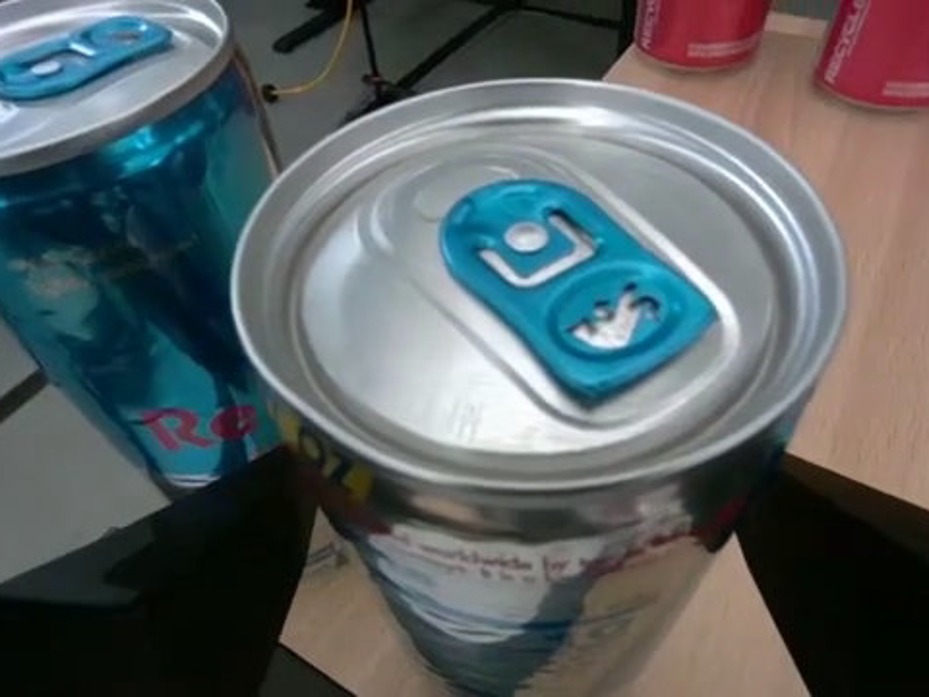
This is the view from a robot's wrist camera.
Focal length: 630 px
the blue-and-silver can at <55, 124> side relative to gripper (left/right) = left
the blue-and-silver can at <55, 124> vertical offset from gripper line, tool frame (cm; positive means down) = -5.6
